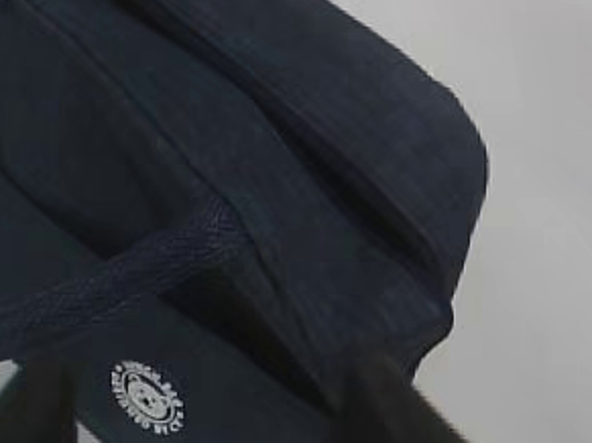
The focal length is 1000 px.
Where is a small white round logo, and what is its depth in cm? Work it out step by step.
Location: (151, 393)
Opposite edges: (115, 366), (178, 429)
Apparent size = √((178 - 115)² + (429 - 366)²) = 89 px
Real size ≈ 3.4 cm
Depth = focal length × real size / apparent size = 1000 × 3.4 / 89 = 38.2 cm
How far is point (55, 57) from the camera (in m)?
0.329
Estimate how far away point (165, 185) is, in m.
0.311
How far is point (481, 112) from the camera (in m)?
0.571
